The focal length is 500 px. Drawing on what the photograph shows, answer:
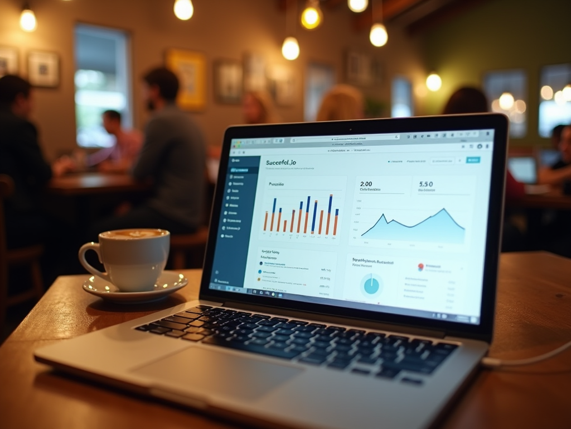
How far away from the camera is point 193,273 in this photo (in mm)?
979

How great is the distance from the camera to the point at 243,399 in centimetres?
42

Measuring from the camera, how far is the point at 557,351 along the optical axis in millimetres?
544

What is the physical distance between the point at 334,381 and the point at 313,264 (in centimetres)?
24

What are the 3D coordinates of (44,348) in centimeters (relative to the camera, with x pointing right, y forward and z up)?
(-25, 53, -14)

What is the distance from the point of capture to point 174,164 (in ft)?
8.59

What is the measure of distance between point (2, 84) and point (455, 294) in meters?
2.92

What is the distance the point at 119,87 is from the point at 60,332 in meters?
4.80

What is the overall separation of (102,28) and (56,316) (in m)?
4.66

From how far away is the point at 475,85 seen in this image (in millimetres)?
7938

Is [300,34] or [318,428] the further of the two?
[300,34]

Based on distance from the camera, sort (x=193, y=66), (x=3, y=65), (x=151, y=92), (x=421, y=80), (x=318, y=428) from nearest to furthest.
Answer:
(x=318, y=428)
(x=151, y=92)
(x=3, y=65)
(x=193, y=66)
(x=421, y=80)

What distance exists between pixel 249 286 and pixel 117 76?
15.9 feet

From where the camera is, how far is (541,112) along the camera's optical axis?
7352mm

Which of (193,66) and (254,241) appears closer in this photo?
(254,241)

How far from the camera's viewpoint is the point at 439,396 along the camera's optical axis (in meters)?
0.42

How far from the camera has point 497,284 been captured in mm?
560

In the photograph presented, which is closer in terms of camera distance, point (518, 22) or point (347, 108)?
point (347, 108)

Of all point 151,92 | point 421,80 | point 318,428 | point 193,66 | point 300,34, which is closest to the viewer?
point 318,428

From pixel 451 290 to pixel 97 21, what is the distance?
4.87m

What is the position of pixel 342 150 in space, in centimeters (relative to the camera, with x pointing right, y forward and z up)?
(8, 70, 9)

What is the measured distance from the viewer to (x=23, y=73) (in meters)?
4.21

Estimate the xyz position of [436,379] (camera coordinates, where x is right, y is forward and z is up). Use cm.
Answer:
(13, 45, -15)
